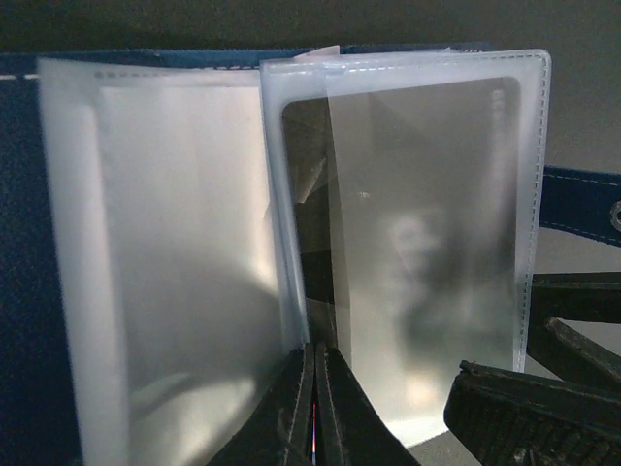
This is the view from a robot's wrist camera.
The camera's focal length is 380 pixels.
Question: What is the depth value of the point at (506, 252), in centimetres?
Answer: 10.1 centimetres

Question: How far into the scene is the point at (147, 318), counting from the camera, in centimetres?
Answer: 7.5 centimetres

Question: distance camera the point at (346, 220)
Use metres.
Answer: 0.085 metres

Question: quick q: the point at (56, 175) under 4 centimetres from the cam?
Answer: No

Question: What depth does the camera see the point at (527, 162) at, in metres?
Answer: 0.098 metres

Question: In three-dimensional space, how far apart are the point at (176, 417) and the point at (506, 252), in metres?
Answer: 0.090 metres

